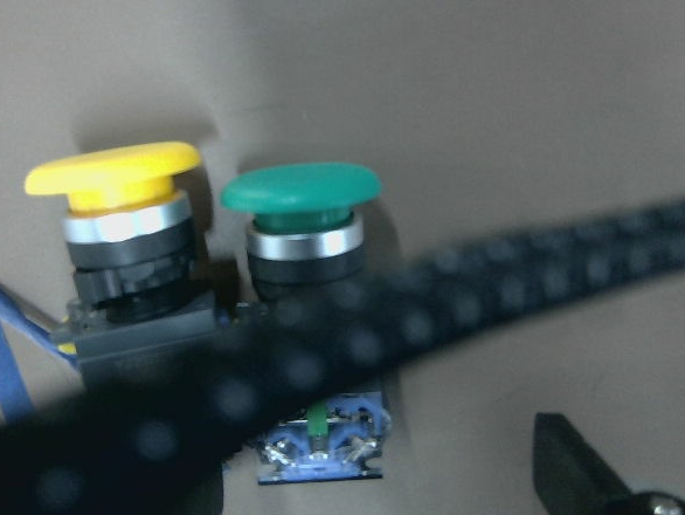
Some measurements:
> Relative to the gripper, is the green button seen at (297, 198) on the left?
Yes.
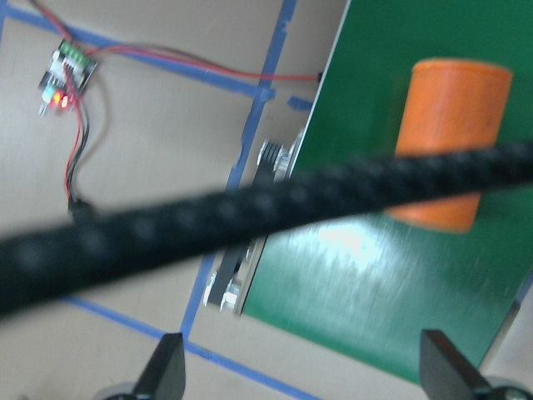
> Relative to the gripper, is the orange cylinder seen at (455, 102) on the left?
No.
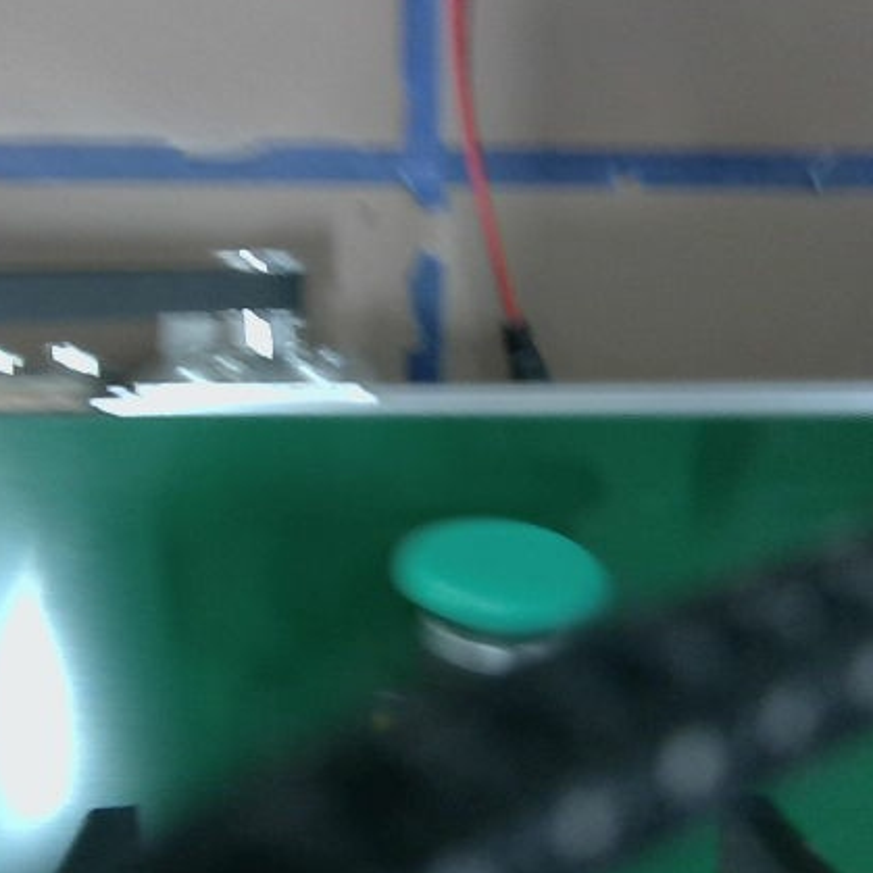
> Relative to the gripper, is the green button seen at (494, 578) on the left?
No.
